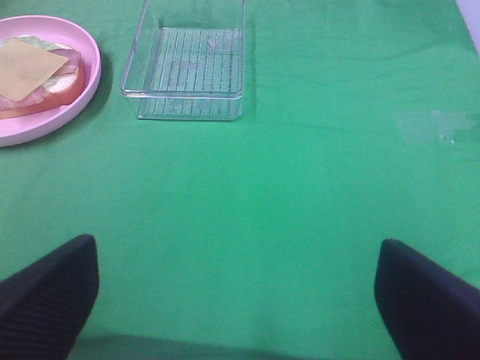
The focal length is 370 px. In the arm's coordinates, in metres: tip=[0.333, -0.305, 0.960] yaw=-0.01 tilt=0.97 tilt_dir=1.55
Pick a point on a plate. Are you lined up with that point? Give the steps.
Plate: pixel (20, 129)
Spot straight below the gripper: (227, 359)
Error right in the picture ~ -0.229 m
Error up in the picture ~ 0.228 m
Picture right, in the arm's axes = (cos(yaw), sin(yaw)) = (cos(-0.01), sin(-0.01)) = (1.000, -0.010)
Picture up, in the arm's axes = (-sin(yaw), cos(yaw)) = (0.010, 1.000)
Move = error right * picture right + error up * picture up = -0.229 * (1.000, -0.010) + 0.228 * (0.010, 1.000) = (-0.227, 0.230) m
Goal = tip + move = (0.333, -0.305) + (-0.227, 0.230) = (0.106, -0.075) m
Distance to move = sqrt((-0.227)**2 + 0.230**2) = 0.323 m
Lined up (within 0.02 m)? 0.323 >= 0.02, so no
